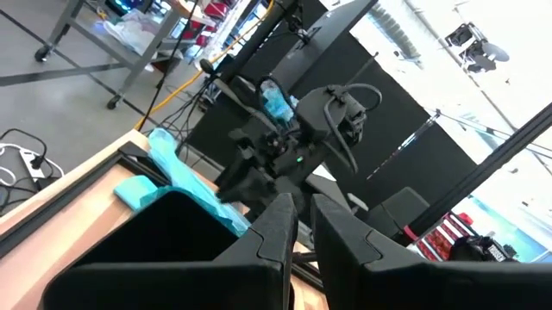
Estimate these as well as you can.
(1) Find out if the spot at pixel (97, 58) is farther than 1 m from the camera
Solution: Yes
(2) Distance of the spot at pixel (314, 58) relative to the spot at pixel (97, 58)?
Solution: About 2.48 m
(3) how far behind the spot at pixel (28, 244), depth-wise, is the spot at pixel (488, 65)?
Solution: About 3.00 m
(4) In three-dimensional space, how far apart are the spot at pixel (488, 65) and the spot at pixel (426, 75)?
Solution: About 0.70 m
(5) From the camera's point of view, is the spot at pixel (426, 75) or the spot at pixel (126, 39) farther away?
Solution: The spot at pixel (426, 75)
